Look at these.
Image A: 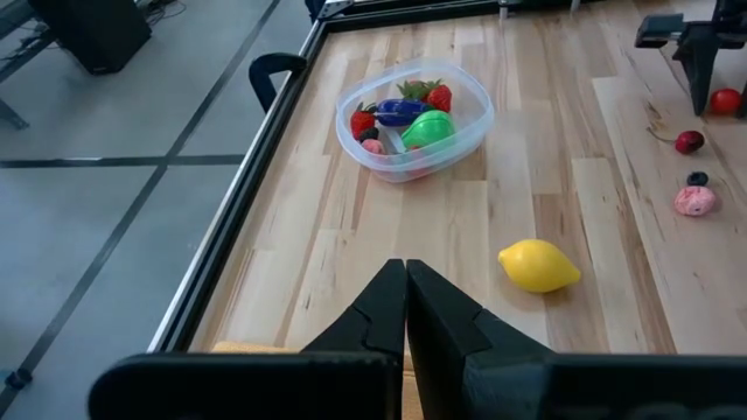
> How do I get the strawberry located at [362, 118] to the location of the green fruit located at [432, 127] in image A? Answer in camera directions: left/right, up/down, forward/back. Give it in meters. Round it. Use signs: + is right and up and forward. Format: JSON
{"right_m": 0.08, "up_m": -0.03, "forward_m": -0.07}
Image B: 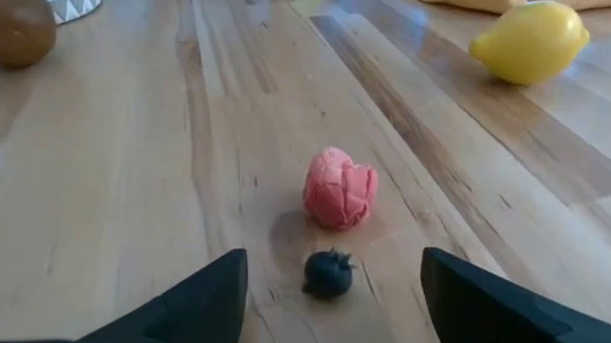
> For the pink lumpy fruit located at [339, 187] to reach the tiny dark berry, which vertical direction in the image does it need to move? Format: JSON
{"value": "down"}
